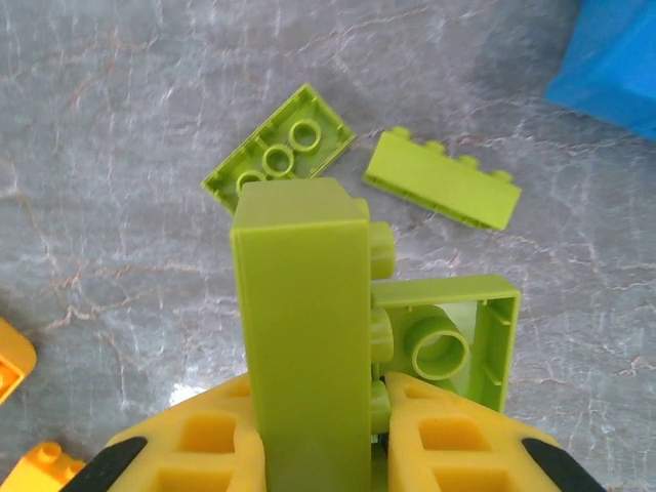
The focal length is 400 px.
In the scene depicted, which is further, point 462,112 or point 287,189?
point 462,112

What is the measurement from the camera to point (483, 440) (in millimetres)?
64

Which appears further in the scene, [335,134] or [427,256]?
[427,256]

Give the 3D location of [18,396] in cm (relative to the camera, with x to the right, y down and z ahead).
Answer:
(-16.0, 7.9, 20.3)

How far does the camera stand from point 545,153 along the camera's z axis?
0.650ft

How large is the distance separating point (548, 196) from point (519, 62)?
6.8 centimetres

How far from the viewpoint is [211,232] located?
199 mm

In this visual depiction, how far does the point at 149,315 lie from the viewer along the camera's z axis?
0.660ft

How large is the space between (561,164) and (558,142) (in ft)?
0.035

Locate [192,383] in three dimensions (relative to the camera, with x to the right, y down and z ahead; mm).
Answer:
(-71, 72, 204)

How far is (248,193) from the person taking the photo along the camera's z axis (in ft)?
0.250

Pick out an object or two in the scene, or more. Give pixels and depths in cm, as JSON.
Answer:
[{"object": "grey table", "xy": [123, 103], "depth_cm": 19.4}, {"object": "flat plate", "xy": [279, 154], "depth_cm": 18.0}, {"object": "upright lime green brick", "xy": [302, 327], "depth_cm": 6.1}]

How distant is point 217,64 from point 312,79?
0.152 ft

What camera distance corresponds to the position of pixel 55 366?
202 millimetres

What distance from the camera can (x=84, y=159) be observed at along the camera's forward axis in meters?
0.196

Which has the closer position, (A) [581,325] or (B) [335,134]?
(B) [335,134]

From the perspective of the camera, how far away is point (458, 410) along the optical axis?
72 mm

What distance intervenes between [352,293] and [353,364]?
12 millimetres
